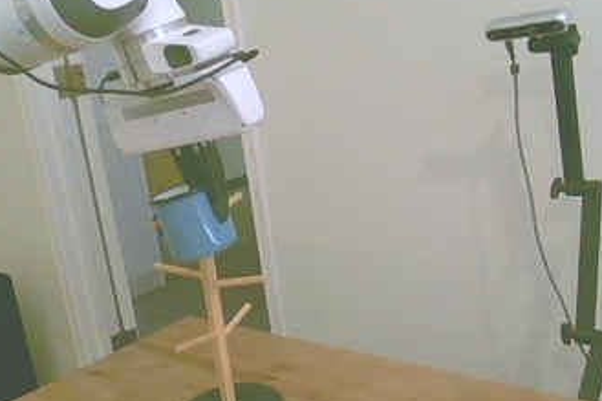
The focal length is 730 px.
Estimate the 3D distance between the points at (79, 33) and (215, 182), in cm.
22.4
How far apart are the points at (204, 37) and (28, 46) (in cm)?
16.6
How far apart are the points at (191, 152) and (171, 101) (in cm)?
6.0
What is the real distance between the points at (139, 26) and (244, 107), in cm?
12.9
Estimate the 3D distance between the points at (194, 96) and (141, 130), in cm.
9.4
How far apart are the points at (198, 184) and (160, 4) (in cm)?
19.6
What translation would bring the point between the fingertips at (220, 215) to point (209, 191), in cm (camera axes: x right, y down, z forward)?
-1.0, -2.6, -2.5
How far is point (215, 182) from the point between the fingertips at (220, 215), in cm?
4.6
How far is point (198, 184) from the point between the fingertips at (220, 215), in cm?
4.6
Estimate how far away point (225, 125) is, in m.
0.744
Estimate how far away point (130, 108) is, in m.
0.807
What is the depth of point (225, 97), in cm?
72.3
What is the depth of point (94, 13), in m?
0.642
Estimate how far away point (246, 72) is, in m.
0.738
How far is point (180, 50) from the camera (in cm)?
71.0
